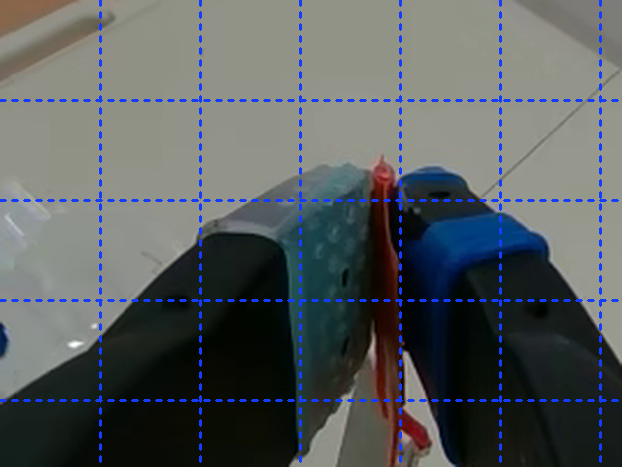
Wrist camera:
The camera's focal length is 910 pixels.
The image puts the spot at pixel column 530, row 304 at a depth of 0.091 m.
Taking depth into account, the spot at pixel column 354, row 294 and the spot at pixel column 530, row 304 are 0.036 m apart.
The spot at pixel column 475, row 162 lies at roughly 0.549 m from the camera.
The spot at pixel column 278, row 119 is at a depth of 0.564 m.
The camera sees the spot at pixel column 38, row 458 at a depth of 0.071 m.
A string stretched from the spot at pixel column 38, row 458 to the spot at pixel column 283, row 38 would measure 0.553 m.
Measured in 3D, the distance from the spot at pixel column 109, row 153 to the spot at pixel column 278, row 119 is 0.099 m.
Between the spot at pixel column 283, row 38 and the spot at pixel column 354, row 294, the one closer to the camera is the spot at pixel column 354, row 294.
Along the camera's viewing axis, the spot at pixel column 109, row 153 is 0.542 m out.
